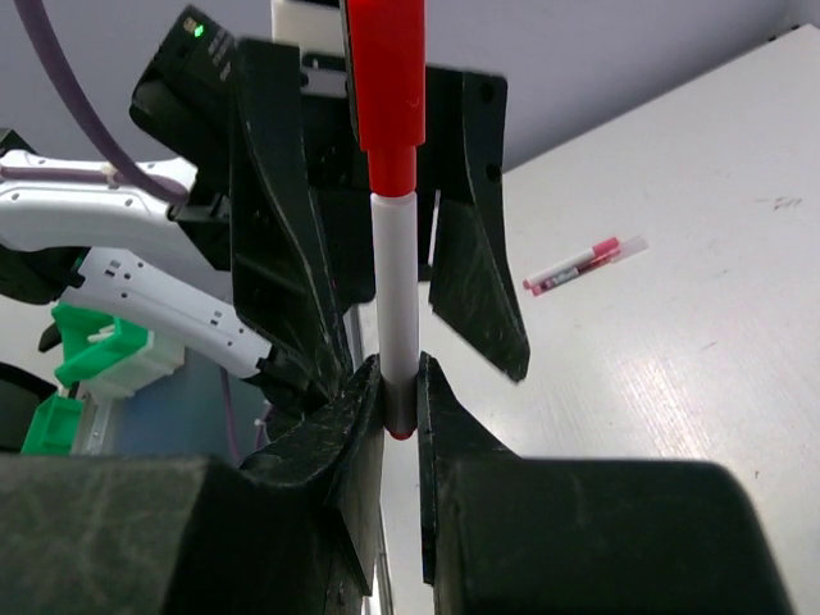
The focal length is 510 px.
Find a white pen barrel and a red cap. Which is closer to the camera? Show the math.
White pen barrel: pixel (393, 212), depth ≈ 9.6 cm
Red cap: pixel (386, 28), depth ≈ 7.5 cm
Compare the depths: 7.5 < 9.6
Answer: red cap
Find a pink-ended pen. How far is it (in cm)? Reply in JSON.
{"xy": [602, 249], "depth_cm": 60.3}
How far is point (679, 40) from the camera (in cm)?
67.6
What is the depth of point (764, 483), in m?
0.42
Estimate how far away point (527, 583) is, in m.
0.03
